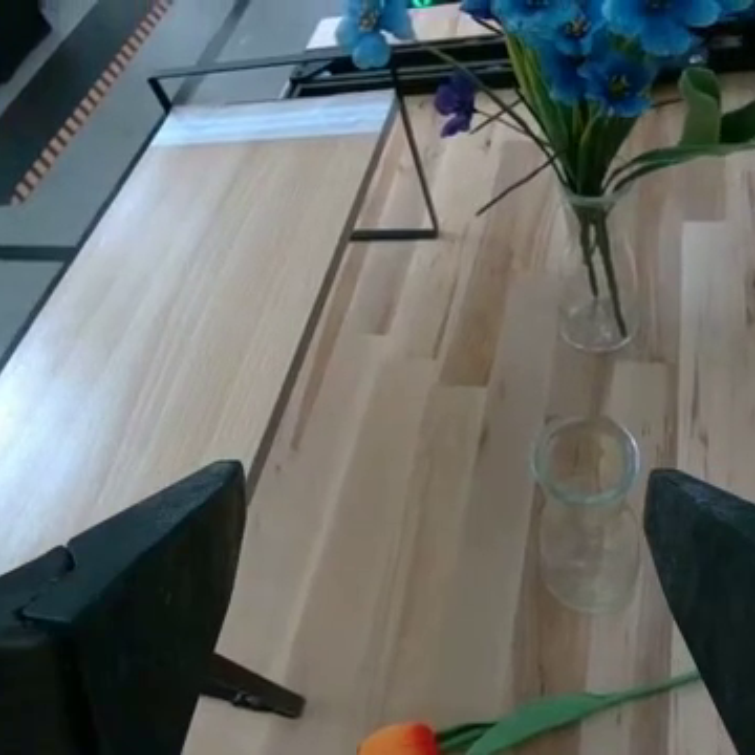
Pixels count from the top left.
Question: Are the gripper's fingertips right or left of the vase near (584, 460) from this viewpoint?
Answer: left

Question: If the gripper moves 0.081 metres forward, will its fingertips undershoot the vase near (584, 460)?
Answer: Yes

